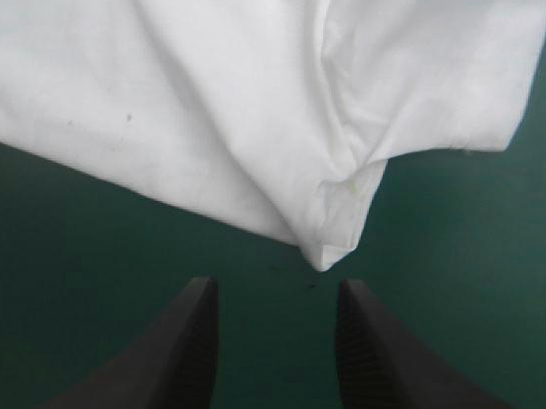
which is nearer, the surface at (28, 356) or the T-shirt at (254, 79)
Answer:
The T-shirt at (254, 79)
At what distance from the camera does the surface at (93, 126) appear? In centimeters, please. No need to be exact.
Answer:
22 centimeters
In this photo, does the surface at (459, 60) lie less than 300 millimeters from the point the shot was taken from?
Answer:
Yes
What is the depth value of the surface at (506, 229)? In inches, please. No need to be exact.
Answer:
8 inches
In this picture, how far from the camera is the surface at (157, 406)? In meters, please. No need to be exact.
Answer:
0.07 meters
